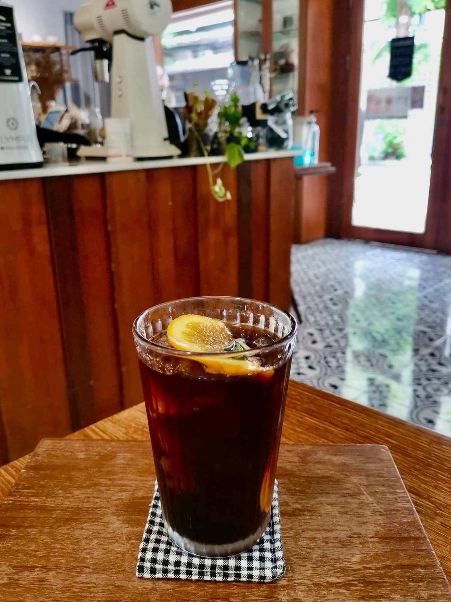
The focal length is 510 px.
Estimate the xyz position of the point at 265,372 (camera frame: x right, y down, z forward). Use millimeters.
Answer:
(33, 59, 419)

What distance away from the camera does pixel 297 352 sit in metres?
2.76

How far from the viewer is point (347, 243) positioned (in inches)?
211

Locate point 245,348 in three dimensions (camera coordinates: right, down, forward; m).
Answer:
(0.02, 0.04, 0.44)

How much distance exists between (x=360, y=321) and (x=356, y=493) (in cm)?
275

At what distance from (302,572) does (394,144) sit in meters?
5.07

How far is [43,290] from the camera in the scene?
156 centimetres

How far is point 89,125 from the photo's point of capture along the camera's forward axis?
2036 mm

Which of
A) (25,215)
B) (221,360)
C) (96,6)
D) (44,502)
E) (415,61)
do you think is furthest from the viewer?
(415,61)

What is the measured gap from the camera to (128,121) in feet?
5.69

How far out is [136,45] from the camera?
177 centimetres

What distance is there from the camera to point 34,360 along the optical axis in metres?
1.58

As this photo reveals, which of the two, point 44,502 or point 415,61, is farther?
point 415,61

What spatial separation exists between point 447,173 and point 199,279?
344cm

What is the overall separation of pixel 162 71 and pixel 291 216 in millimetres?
4429

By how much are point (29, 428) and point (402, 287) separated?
298 cm

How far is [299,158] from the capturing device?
4.09 meters

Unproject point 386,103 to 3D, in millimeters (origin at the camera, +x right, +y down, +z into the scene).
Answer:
(1538, -1889, 4882)

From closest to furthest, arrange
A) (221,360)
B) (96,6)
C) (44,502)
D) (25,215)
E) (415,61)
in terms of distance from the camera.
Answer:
(221,360) < (44,502) < (25,215) < (96,6) < (415,61)

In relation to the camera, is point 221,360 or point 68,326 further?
point 68,326

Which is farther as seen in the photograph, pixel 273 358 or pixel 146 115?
pixel 146 115

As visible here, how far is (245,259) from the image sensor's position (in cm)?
229

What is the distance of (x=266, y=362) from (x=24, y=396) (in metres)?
1.37
